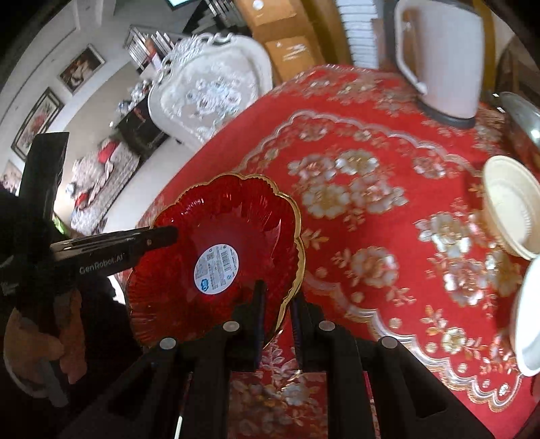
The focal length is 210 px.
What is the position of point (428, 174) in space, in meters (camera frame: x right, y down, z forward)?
(0.207, -0.078, 0.218)

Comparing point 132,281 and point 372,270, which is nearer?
point 132,281

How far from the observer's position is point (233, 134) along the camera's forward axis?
1.404ft

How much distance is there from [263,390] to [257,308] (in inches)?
6.38

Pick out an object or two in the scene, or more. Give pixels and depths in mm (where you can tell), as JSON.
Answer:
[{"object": "white kettle", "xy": [446, 57]}, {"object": "red tablecloth", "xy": [388, 162], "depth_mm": 250}, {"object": "white bowl", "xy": [528, 321]}, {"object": "cream ribbed bowl", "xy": [513, 206]}]

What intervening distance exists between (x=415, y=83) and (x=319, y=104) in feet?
0.69

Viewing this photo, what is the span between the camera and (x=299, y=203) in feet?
0.89

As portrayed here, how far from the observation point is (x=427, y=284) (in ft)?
0.55

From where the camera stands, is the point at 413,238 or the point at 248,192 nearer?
the point at 248,192

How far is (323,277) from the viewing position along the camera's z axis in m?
0.22

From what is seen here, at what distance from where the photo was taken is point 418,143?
9.61 inches

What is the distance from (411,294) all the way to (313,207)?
15.8 centimetres

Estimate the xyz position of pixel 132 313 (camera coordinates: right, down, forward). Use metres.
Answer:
(-0.117, 0.067, 0.131)

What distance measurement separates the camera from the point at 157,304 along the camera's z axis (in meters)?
0.14

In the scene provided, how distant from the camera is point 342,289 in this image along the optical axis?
203mm

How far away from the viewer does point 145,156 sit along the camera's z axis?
8.696 feet

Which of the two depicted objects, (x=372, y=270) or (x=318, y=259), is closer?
(x=372, y=270)

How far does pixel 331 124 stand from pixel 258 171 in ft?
0.52
